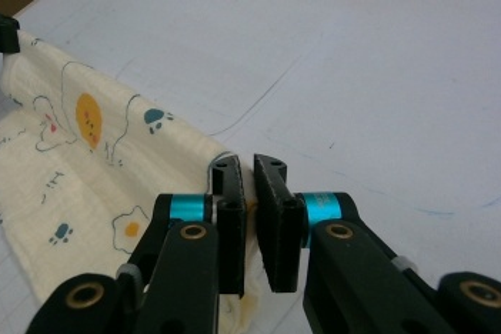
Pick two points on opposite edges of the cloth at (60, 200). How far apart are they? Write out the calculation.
Real size ≈ 12.7 cm
Edge pixels: (21, 266), (127, 88)
Size in pixels = √((127 - 21)² + (266 - 88)²) = 207 px
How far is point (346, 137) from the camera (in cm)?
16.9
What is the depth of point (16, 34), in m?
0.251
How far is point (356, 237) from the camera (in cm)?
6.7
